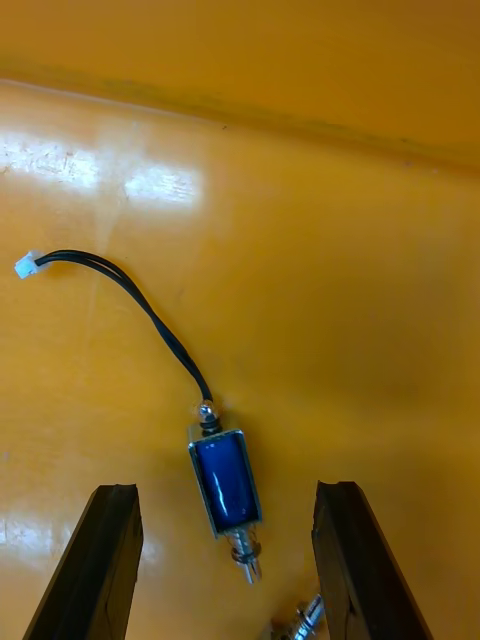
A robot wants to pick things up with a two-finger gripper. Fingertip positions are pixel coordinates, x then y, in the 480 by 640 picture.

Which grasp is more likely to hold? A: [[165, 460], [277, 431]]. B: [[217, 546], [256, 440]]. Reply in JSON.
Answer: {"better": "A", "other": "finger_hits_object"}

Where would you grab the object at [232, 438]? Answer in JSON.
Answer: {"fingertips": [[178, 513], [295, 477]]}

